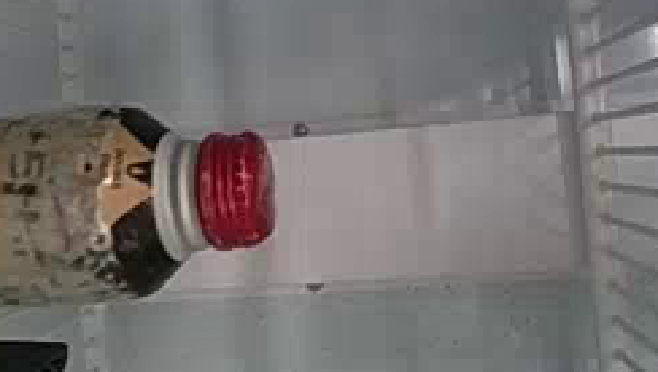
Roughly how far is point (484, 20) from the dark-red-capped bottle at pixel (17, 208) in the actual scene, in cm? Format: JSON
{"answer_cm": 25.8}
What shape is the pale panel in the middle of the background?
It is roughly rectangular.
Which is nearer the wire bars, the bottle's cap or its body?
The cap is nearer the wire bars than the body is.
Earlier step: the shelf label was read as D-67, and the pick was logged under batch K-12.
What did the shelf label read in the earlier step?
D-67
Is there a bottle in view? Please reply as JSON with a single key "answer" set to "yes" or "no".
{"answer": "yes"}
